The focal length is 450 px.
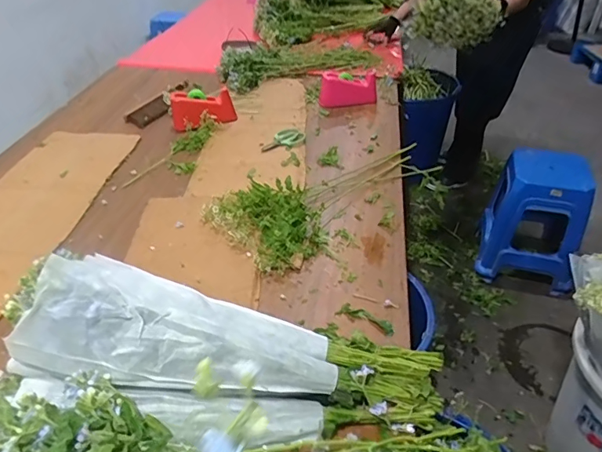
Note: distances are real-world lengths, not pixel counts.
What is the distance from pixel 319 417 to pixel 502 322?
1324 mm

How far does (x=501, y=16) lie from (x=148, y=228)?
4.379 ft

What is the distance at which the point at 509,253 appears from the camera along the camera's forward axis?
1791 millimetres

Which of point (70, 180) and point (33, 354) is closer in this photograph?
point (33, 354)

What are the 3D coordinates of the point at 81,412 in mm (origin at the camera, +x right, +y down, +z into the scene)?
(-280, 238, 582)

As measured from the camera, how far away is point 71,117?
158.4cm

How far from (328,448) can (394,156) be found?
861 mm

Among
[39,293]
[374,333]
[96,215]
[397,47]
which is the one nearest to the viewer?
[39,293]

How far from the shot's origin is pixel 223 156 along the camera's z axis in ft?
4.356

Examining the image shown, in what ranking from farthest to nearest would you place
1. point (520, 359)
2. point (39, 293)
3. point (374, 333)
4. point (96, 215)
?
point (520, 359), point (96, 215), point (374, 333), point (39, 293)

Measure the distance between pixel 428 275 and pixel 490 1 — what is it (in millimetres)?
1040

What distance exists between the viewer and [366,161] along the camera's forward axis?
132.0cm

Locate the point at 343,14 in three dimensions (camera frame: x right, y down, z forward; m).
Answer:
(0.211, -1.041, 2.242)

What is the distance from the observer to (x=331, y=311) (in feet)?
2.906

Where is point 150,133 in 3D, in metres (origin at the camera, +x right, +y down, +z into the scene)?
(-0.488, -0.298, 1.473)

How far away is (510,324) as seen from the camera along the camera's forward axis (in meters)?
1.747

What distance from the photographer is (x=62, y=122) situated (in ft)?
5.119

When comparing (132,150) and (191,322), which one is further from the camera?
(132,150)

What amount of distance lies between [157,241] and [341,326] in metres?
0.450

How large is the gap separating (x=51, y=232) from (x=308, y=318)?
67.8 centimetres

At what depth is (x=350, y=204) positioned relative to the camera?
115.6cm

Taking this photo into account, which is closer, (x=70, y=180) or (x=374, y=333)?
(x=374, y=333)

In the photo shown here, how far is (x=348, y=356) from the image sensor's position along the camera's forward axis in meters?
0.728
